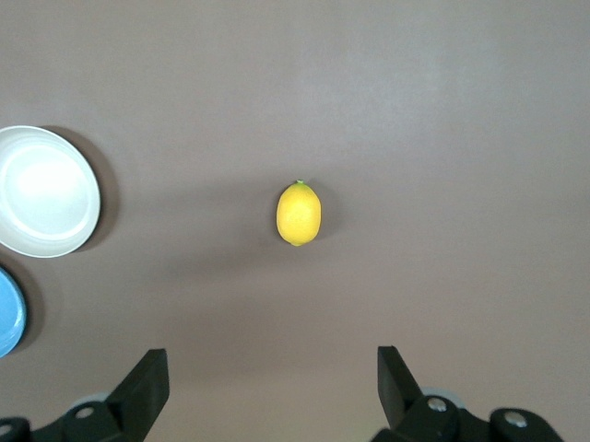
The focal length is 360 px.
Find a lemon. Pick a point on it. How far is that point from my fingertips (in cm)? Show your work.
Where the fingertips would meet: pixel (273, 352), depth ≈ 16.4 cm
Lemon: pixel (299, 214), depth ≈ 47.8 cm
Ahead = object depth − fingertip depth = 47.8 − 16.4 = 31.4 cm
Right of the fingertips ≈ 1.3 cm
Down from the fingertips ≈ -7.1 cm
Distance = √(ahead² + right² + down²) = √(31.4² + 1.3² + (-7.1)²) = 32.2 cm
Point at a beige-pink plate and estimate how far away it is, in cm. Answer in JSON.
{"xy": [56, 151], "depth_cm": 51.5}
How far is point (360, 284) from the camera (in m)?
0.553
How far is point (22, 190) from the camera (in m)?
0.532
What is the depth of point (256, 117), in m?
0.503
